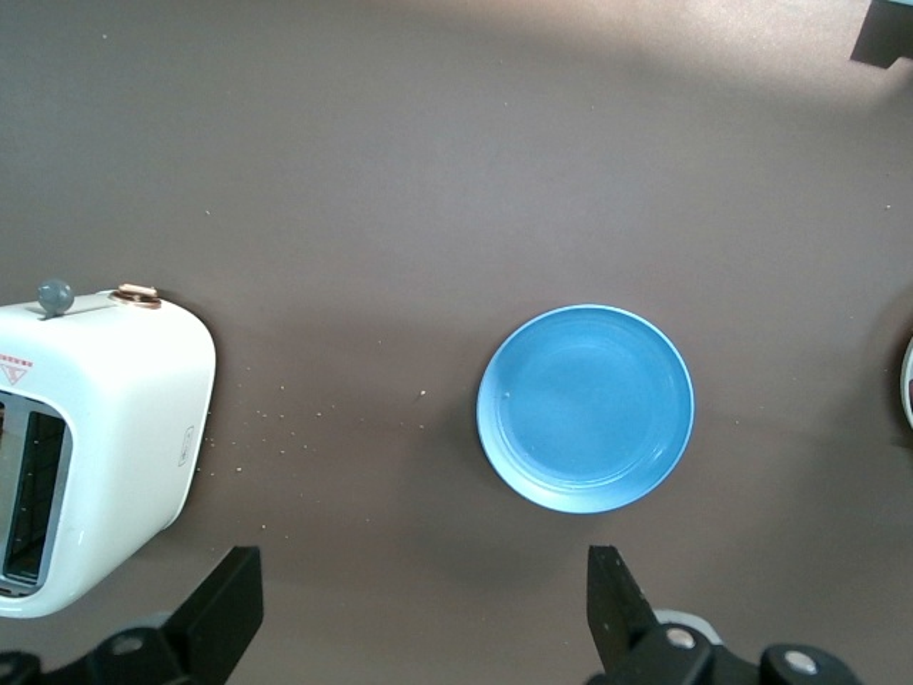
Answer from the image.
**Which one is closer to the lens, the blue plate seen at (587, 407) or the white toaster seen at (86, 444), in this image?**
the white toaster

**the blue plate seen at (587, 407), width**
20.0 cm

